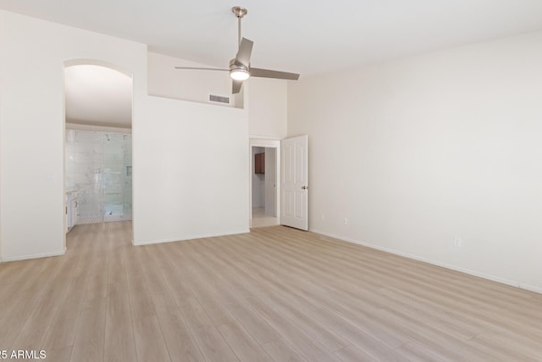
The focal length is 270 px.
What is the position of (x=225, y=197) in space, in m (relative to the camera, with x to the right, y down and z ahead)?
(-0.94, 0.35, 5.61)

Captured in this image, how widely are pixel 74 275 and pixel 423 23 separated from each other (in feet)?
17.4

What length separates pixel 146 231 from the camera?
4762 millimetres

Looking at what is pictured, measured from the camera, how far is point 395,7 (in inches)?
122

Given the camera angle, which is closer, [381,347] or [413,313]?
[381,347]

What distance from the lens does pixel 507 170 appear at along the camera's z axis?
10.8ft

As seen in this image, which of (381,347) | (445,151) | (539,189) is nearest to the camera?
(381,347)

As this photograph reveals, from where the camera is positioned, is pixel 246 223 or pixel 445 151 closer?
pixel 445 151

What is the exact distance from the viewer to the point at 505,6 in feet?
9.29

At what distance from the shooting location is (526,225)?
125 inches

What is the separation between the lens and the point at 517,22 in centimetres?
304

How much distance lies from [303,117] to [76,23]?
4.39m

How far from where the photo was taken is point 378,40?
3868 millimetres

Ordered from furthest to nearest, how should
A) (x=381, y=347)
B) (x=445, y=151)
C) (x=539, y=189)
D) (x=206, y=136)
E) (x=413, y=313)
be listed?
(x=206, y=136) → (x=445, y=151) → (x=539, y=189) → (x=413, y=313) → (x=381, y=347)

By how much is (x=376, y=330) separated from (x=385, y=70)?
4.05 meters

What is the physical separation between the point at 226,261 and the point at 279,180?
3.39 metres

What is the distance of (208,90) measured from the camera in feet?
18.7

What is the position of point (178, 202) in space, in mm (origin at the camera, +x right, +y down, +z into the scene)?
(-1743, 400, 5085)

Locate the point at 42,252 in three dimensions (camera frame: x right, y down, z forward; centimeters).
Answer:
(-334, 105, 394)

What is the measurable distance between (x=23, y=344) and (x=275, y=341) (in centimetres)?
182

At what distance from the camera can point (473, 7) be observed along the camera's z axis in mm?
2919

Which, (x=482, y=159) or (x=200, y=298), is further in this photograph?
(x=482, y=159)

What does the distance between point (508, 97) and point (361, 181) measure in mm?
2332
